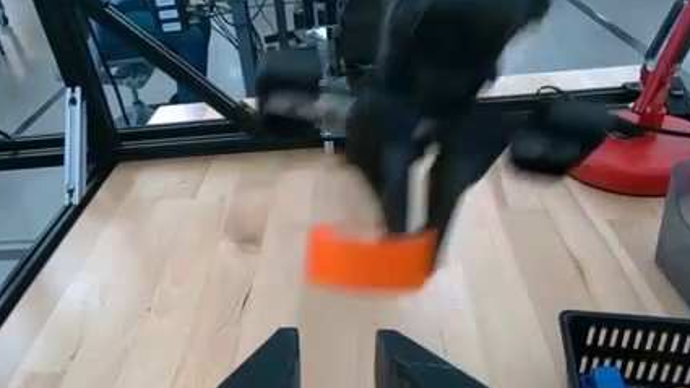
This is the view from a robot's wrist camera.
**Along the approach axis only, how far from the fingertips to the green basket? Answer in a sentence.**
I can't see the green basket here.

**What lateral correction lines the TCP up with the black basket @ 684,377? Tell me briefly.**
For the black basket @ 684,377: 24.1 centimeters right.

